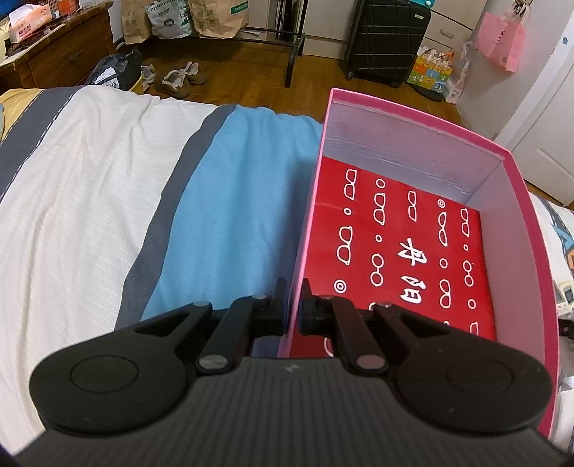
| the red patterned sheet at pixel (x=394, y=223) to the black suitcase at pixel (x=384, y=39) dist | 1.273 m |
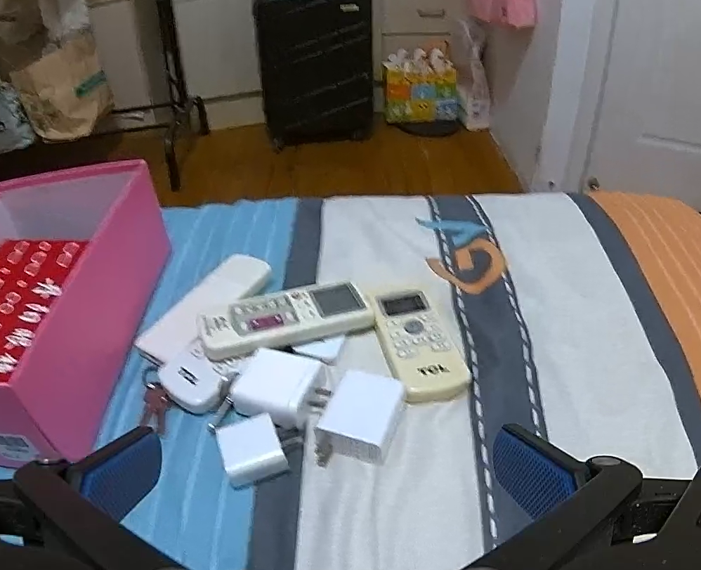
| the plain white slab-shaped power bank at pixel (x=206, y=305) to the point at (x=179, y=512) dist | 0.195 m |
